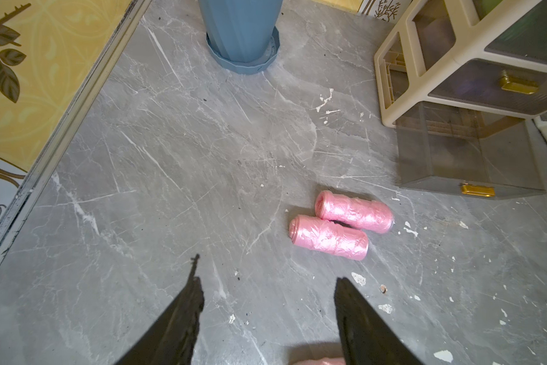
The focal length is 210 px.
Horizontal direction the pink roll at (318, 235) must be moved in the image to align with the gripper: left.
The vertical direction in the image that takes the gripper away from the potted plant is down.
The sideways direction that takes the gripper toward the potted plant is left.
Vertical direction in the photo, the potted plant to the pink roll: down.
